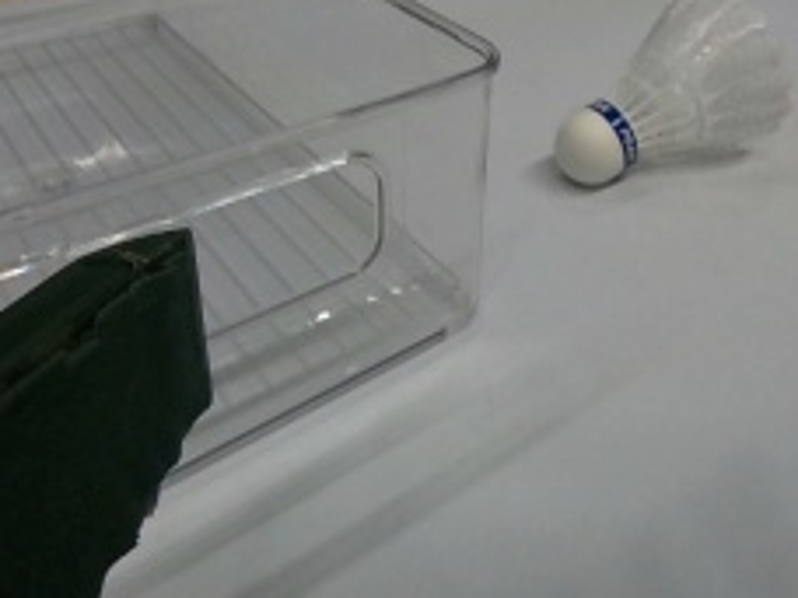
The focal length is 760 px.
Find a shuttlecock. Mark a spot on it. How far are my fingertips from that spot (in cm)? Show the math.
Where the fingertips would meet: at (572, 285), depth ~ 11.4 cm
Shuttlecock: at (684, 82), depth ~ 26.1 cm
Ahead = object depth - fingertip depth = 26.1 - 11.4 = 14.7 cm
Right of the fingertips ~ 5.1 cm
Down from the fingertips ~ -6.0 cm
Total distance = sqrt(ahead**2 + right**2 + down**2) = sqrt(14.7**2 + 5.1**2 + (-6.0)**2) = 16.7 cm
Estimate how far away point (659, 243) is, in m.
0.248
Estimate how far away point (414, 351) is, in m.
0.202
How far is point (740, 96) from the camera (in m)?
0.263
